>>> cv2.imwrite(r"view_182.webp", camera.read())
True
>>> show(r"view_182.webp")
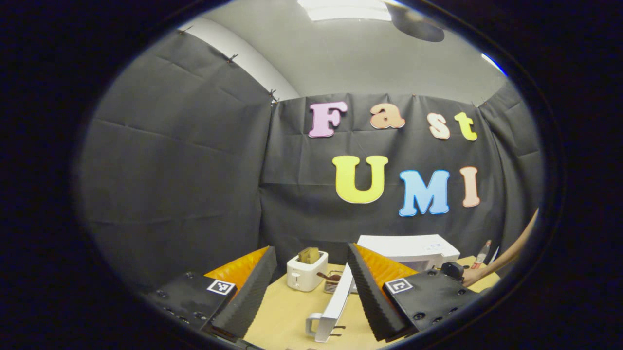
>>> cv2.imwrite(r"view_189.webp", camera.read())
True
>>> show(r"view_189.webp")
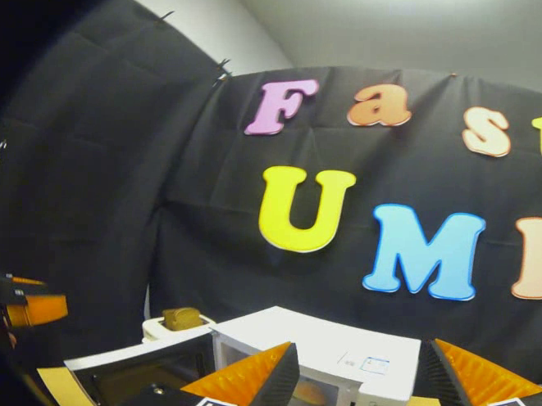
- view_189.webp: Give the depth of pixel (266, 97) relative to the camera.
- Around 1.062 metres
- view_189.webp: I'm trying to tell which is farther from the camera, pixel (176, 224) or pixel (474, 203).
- Pixel (176, 224)
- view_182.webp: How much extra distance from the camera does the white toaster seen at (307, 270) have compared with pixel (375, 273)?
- Around 0.429 metres
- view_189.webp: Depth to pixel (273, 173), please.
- Around 0.921 metres
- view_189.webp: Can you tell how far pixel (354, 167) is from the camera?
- Around 0.797 metres
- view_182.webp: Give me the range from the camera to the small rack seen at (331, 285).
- Around 0.500 metres
